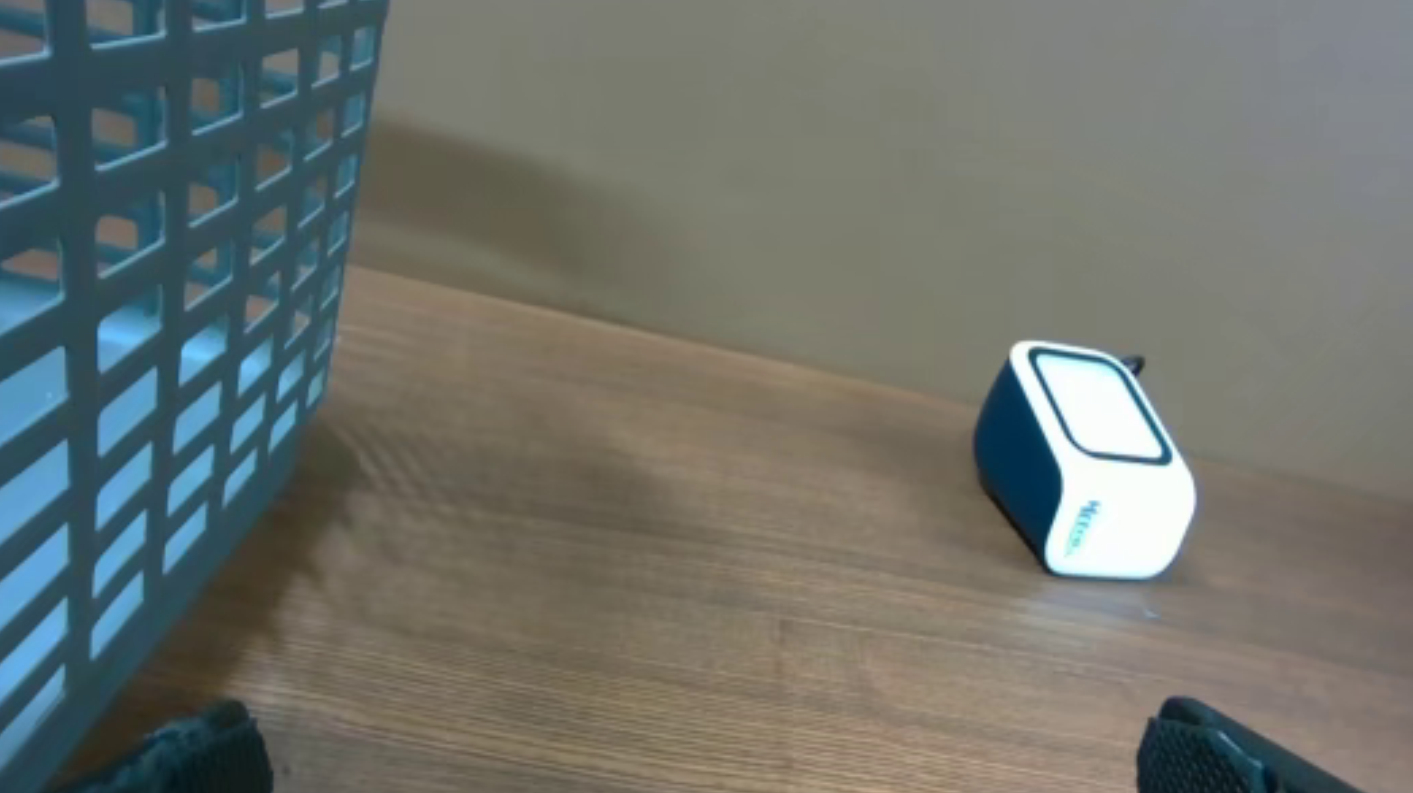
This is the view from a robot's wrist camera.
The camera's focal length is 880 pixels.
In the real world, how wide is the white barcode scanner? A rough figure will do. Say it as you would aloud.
ten centimetres
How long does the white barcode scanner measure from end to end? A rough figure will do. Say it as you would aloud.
fourteen centimetres
